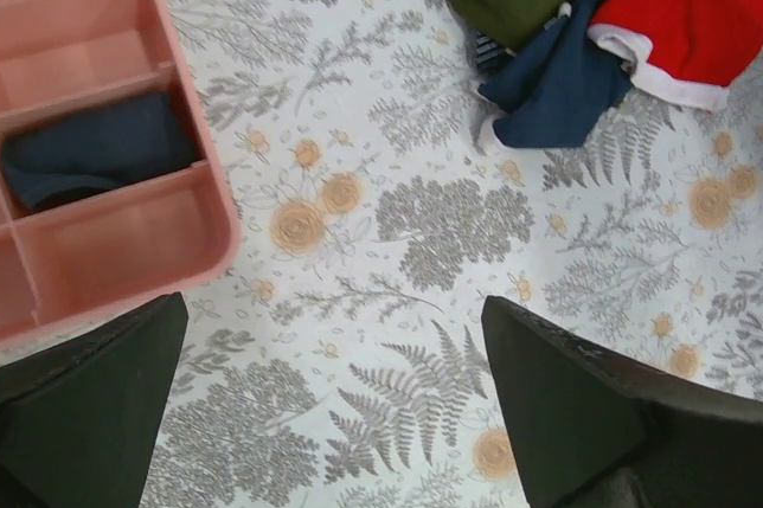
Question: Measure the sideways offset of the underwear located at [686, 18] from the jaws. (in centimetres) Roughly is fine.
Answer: 28 cm to the right

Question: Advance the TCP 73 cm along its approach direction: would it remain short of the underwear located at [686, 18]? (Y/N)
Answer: N

